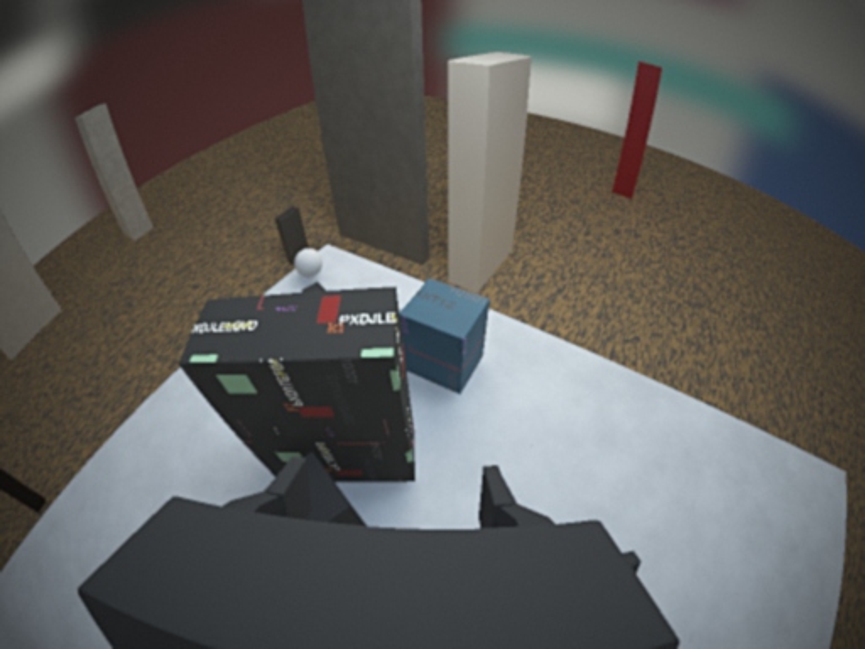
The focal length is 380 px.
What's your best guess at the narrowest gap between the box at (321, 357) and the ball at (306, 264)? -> 22.6cm
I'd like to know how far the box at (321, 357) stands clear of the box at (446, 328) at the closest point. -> 5.6cm
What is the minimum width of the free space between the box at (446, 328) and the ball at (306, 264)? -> 18.7cm
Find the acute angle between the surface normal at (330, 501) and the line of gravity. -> 0 deg
